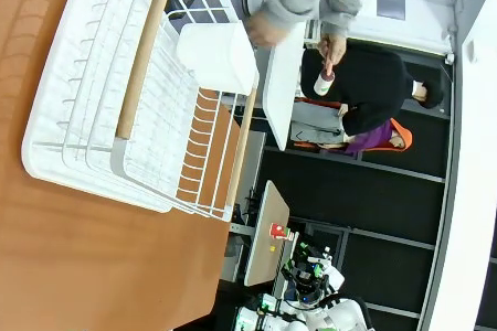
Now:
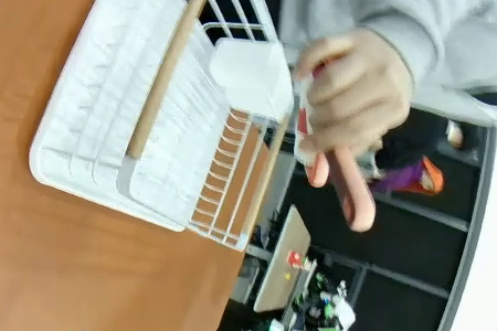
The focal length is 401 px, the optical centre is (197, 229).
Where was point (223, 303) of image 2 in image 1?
[215, 280]
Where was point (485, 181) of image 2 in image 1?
[455, 131]
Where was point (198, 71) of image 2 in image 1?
[166, 57]
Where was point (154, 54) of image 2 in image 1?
[123, 45]
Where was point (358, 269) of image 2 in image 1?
[340, 234]
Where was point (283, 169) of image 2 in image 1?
[254, 146]
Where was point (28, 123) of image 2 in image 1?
[17, 122]
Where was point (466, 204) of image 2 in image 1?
[439, 157]
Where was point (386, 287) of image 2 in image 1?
[370, 248]
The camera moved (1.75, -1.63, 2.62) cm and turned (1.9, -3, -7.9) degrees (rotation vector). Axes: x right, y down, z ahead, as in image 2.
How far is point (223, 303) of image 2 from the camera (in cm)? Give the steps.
Match in image 1: (215, 280)
Lens distortion: small
With the camera's turn undone = (215, 280) rotated by (-1.9, 3, 7.9) degrees = (228, 297)
Parallax in y = 297 − 303 = -6 px, too small to triangulate
Depth ≈ 122.8 cm
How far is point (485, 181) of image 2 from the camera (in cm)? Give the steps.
Match in image 1: (455, 131)
Lens distortion: too large to triangulate
Depth ≈ 411.9 cm
